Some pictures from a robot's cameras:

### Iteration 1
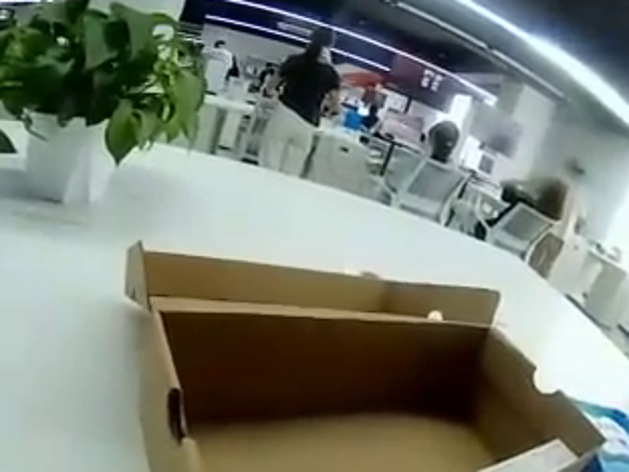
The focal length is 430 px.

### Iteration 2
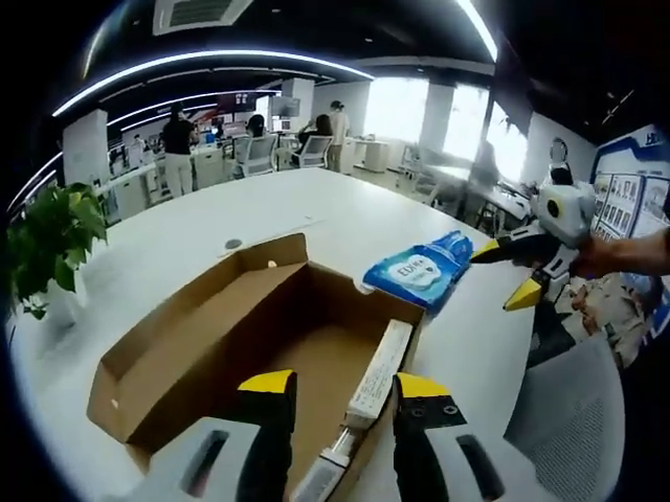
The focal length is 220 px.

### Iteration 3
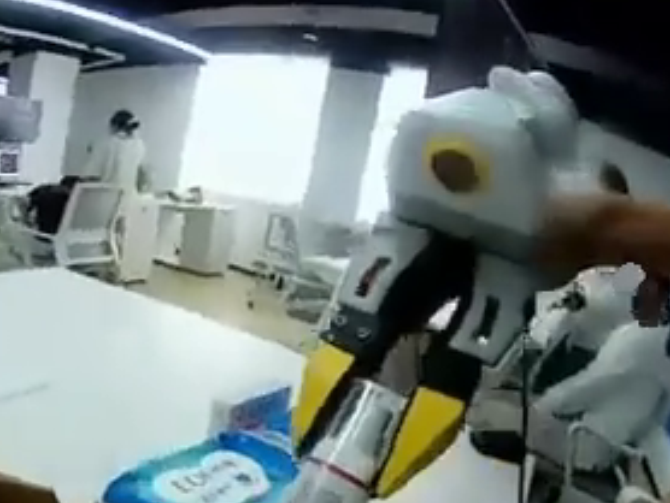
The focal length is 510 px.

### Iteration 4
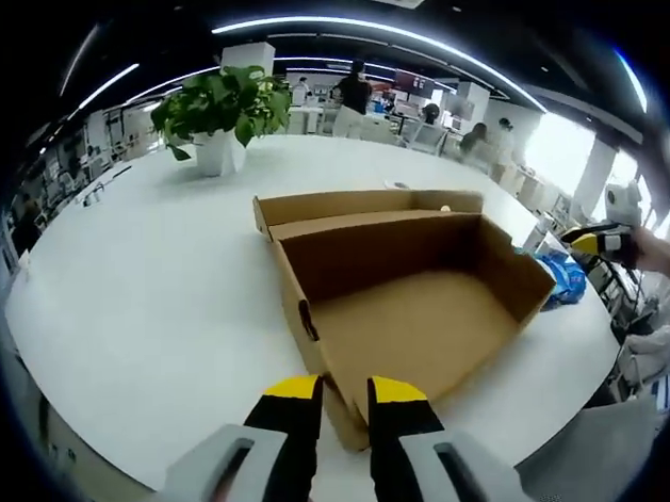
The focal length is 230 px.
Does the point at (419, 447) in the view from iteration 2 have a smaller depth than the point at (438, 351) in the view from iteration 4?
yes
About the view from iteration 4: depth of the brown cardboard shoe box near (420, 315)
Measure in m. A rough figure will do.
about 0.2 metres
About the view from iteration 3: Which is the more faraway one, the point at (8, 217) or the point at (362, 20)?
the point at (362, 20)
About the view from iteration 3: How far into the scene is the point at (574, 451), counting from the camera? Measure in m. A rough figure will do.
about 1.5 metres
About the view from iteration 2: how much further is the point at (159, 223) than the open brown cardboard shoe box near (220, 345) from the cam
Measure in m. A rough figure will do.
about 0.3 metres
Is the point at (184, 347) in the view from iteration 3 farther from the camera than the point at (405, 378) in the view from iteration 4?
yes
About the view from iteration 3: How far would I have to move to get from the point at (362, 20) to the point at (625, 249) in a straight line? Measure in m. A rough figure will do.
about 4.0 metres
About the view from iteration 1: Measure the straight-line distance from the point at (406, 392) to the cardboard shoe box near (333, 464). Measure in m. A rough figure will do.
about 0.1 metres
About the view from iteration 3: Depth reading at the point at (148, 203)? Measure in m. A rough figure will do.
about 3.8 metres
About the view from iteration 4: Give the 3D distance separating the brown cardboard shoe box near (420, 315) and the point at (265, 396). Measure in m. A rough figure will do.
about 0.2 metres
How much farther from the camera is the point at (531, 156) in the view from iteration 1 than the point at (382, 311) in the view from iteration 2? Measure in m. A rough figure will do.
5.0 metres
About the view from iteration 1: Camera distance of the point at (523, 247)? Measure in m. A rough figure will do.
about 2.9 metres
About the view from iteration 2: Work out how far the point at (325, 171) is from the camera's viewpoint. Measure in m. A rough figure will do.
about 1.1 metres
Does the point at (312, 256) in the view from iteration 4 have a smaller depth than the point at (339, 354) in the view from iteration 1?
yes
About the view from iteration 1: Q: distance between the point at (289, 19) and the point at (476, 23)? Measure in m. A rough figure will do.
about 2.7 metres
